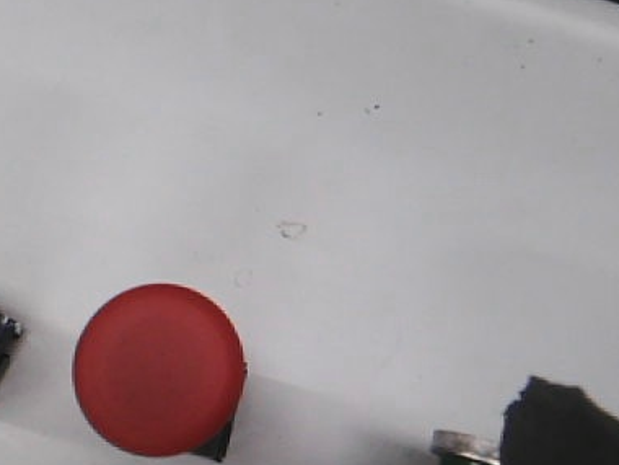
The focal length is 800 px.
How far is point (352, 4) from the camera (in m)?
0.290
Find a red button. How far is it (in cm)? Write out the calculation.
Pixel: (158, 363)
Endpoints: (82, 409), (235, 332)
Apparent span = √((235 - 82)² + (409 - 332)²) = 171 px
Real span ≈ 3.8 cm
Distance = focal length · real span / apparent span = 800 · 3.8 / 171 = 17.8 cm
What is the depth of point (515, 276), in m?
0.261
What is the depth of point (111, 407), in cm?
17.5
